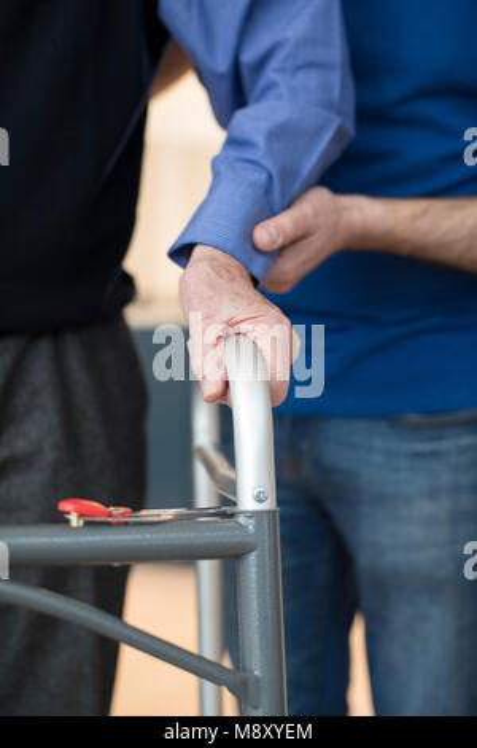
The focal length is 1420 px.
Q: How wide does the shirt cuff measure? No need to be exact. Reply in plain English.
A: The true width of the shirt cuff is 83 mm.
Q: Grasp planning: width of the walking frame handle near (252, 425)? No need to be exact. Reply in plain English.
A: The width across the walking frame handle near (252, 425) works out to 29 mm.
Q: Find the distance between the walking frame handle near (252, 425) and the camera. No need to be exact. Reply in plain English.
A: The walking frame handle near (252, 425) is at a depth of 1103 mm.
Q: Report the depth value at the shirt cuff. No need to be exact. Reply in plain English.
A: From the viewpoint of this photo, the shirt cuff is 1290 mm away.
